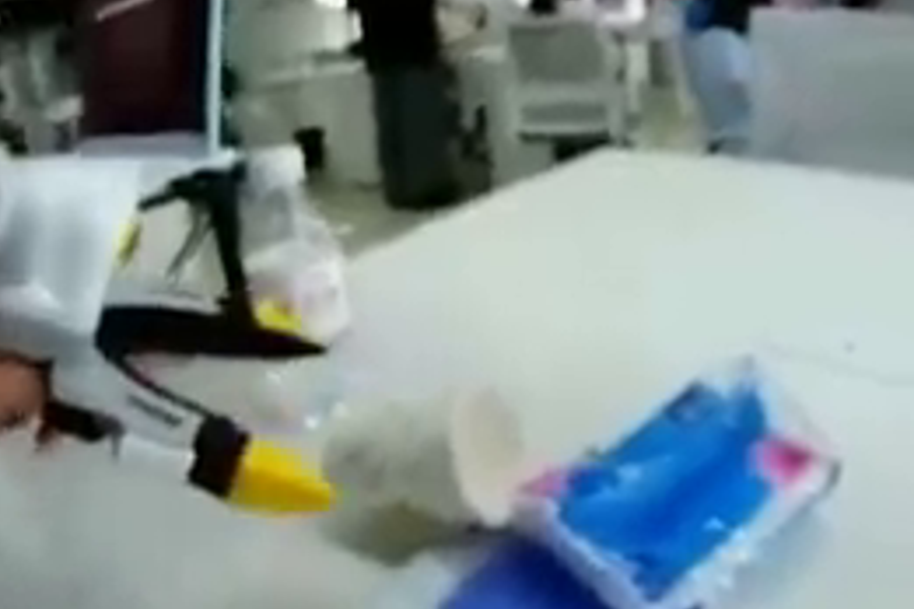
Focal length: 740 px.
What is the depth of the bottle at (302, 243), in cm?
45.5
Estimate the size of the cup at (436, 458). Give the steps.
Actual span ~ 9.6 cm
Edge pixels: (323, 458), (523, 458)
Span in pixels = 523 - 323 = 200 px
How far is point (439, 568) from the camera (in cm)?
32.8
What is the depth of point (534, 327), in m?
0.580
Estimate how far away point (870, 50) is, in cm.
108.6
